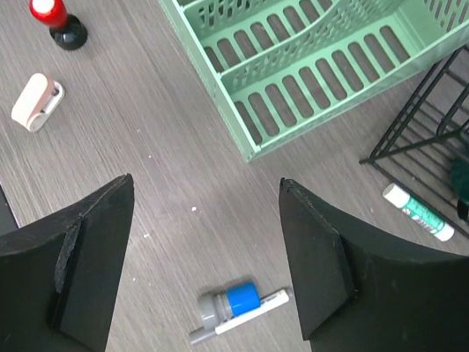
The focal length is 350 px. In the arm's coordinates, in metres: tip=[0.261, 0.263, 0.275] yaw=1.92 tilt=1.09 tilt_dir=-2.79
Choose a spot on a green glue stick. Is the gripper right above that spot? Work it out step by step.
Green glue stick: at (395, 194)
Going straight down, the gripper lands at: (207, 208)
Gap right in the image ≈ 0.209 m
Gap up in the image ≈ 0.016 m
Image right, in the arm's axes = (cos(yaw), sin(yaw)) = (cos(1.92), sin(1.92)) = (-0.342, 0.940)
Image up, in the arm's axes = (-sin(yaw), cos(yaw)) = (-0.940, -0.342)
Move = gap right × image right + gap up × image up = 0.209 × (-0.342, 0.940) + 0.016 × (-0.940, -0.342) = (-0.087, 0.191) m
Target = tip + move = (0.261, 0.263) + (-0.087, 0.191) = (0.174, 0.454) m
Distance to move = √((-0.087)² + 0.191²) = 0.210 m
Lined up (within 0.02 m)? 0.210 ≥ 0.02, so no
